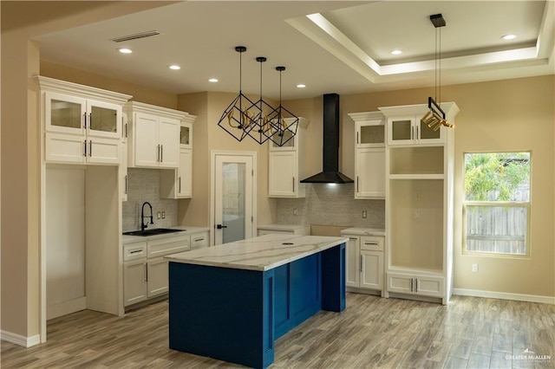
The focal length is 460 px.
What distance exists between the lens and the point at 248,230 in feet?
23.0

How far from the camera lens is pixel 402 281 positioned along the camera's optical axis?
6047 mm

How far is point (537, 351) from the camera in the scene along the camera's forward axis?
4.18 metres

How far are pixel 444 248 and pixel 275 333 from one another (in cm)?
256

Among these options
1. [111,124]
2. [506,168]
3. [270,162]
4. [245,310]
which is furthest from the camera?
[270,162]

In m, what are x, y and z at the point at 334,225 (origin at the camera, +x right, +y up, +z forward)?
(0.88, -0.64, 7.07)

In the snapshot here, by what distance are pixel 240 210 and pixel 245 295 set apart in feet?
10.5

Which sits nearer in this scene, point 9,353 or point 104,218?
point 9,353

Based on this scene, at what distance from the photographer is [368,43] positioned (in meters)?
5.36

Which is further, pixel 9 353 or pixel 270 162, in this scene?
pixel 270 162

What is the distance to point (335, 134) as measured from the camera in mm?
6891

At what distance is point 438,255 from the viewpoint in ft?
20.7

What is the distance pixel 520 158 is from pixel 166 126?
4.71m

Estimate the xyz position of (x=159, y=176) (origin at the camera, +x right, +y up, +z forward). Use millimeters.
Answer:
(-1711, 119, 6594)

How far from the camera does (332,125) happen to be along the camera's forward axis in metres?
6.89

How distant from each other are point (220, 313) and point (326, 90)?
388 cm

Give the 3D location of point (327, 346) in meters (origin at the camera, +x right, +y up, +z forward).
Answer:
(0.47, -1.54, 4.31)

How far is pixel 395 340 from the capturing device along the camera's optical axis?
14.7 feet

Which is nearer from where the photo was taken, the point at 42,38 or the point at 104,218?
the point at 42,38

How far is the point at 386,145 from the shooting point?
6.13 metres

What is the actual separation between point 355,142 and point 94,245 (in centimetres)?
373

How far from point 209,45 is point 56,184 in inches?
94.0

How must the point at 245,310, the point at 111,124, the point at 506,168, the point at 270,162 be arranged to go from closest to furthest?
the point at 245,310 < the point at 111,124 < the point at 506,168 < the point at 270,162
